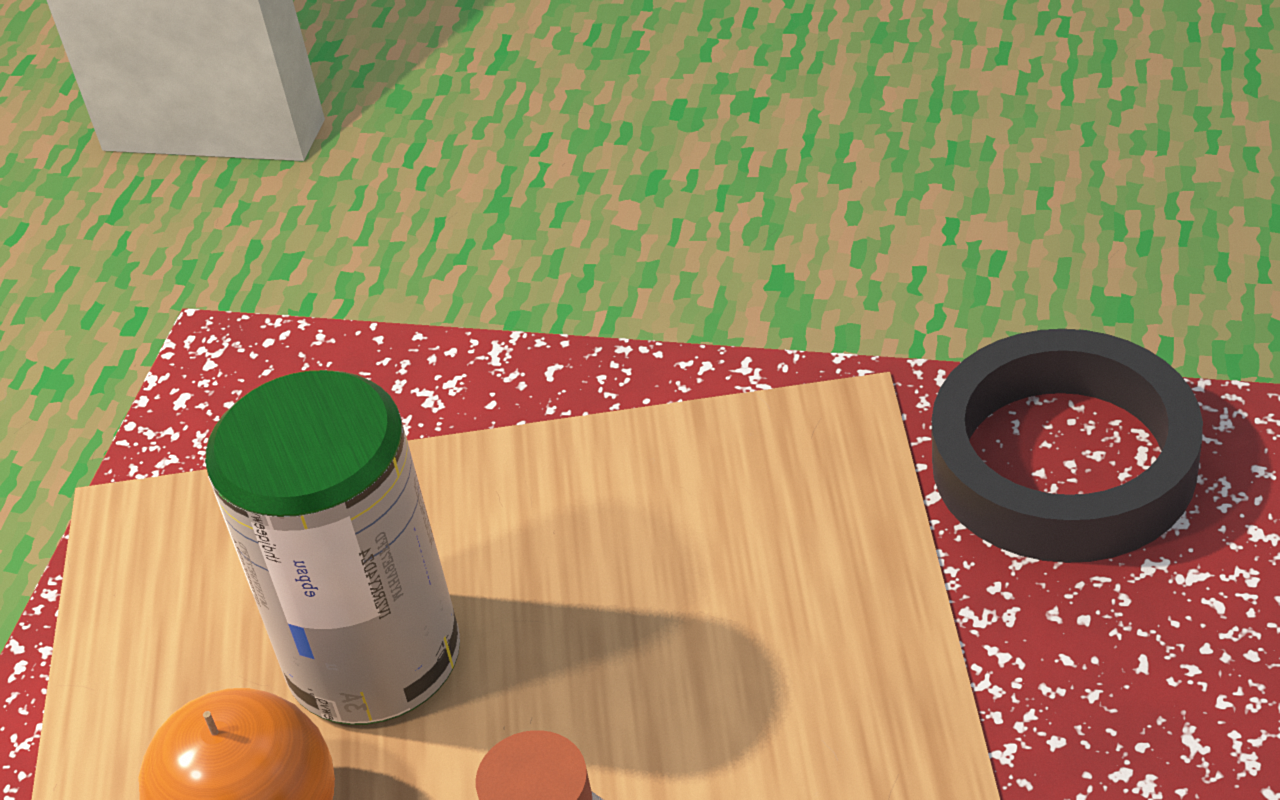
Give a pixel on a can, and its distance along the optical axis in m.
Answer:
(336, 544), 0.673 m

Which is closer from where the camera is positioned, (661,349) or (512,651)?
(512,651)

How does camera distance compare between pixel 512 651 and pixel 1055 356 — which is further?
pixel 1055 356

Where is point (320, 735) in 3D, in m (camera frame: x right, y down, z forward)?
(-0.108, 0.114, 0.698)

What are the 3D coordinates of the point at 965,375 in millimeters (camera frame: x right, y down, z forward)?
(127, -10, 805)

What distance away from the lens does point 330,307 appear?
7.573 feet

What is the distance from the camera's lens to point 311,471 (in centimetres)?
66.7

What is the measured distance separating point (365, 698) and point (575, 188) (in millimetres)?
1717

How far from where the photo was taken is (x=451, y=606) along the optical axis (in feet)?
2.46

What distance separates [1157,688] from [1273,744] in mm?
43

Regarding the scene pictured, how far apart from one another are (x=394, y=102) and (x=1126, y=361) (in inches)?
73.59

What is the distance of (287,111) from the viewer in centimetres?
244.6

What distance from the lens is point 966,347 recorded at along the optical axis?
2.15m

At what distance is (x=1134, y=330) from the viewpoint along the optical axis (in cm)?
214.5

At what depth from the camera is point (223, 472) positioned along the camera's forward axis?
671 mm

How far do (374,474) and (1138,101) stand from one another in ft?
6.24

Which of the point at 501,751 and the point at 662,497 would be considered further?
the point at 662,497

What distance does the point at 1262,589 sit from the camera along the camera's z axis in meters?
0.75
